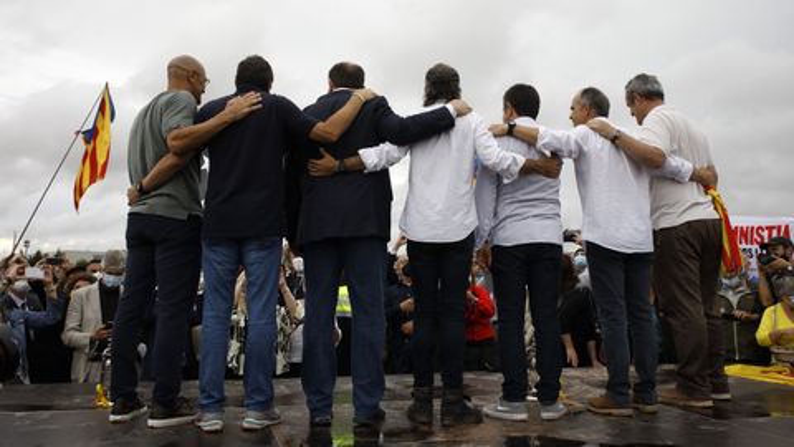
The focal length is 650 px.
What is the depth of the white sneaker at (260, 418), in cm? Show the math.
Edge pixels: (241, 422), (281, 418)
Real size across the line of sight: about 22.4 cm
Size in the image = sqrt((281 - 241)^2 + (422 - 418)^2) = 40 px
Depth = focal length * real size / size in the image = 650 * 22.4 / 40 = 364.0 cm
